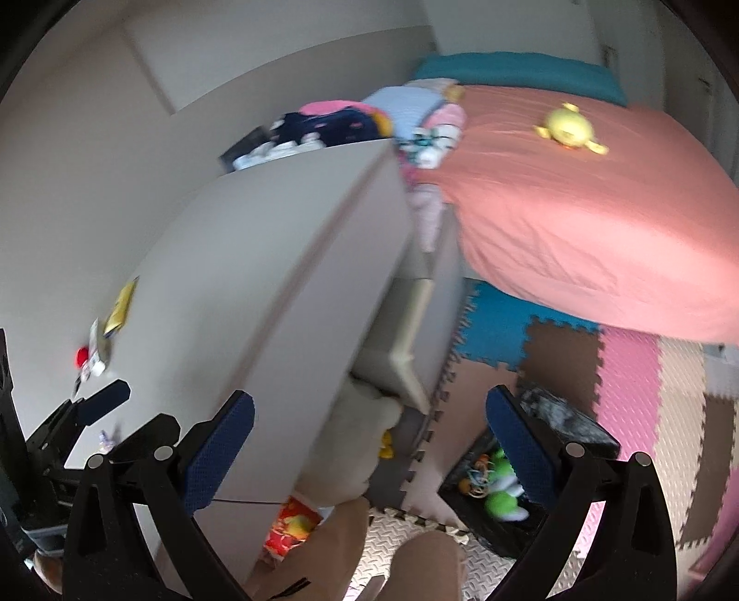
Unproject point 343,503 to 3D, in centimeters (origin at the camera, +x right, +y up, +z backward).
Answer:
(-7.1, -55.0, -69.2)

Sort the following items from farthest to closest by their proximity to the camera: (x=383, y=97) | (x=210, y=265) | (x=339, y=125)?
(x=383, y=97)
(x=339, y=125)
(x=210, y=265)

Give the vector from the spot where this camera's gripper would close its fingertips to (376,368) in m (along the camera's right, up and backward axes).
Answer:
(0.017, -0.087, -0.497)

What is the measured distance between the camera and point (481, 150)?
29.58 inches

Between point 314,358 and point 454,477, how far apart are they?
45.9cm

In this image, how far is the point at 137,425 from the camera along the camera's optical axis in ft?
0.71

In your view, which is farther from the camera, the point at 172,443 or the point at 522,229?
the point at 522,229

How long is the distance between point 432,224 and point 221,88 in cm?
67.9

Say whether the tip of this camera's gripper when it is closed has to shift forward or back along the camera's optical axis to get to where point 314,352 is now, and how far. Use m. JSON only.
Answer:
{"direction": "forward", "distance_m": 0.174}

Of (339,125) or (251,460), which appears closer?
(251,460)

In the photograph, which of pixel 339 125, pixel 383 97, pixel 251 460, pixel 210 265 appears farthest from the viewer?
pixel 383 97

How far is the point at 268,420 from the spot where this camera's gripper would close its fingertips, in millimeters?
173

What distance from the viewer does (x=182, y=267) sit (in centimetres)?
36.0

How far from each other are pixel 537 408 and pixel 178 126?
3.572ft

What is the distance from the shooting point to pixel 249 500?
0.24 metres

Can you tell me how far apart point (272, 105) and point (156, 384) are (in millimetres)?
823

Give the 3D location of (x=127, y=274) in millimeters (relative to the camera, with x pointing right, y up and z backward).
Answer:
(-526, 84, -456)

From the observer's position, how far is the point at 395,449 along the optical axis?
32.16 inches

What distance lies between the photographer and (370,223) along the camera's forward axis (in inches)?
13.91

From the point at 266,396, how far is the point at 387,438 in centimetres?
67.0

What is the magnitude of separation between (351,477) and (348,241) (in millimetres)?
626

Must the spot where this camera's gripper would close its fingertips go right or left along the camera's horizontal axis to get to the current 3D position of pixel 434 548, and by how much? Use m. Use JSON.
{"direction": "right", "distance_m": 0.101}

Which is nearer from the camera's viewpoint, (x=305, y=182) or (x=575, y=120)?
(x=305, y=182)

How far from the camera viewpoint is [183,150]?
1.614ft

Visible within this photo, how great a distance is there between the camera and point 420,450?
2.595 feet

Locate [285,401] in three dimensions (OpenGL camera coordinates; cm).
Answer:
(-8.4, -8.9, -27.2)

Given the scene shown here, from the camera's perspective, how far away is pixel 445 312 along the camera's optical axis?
77.8 cm
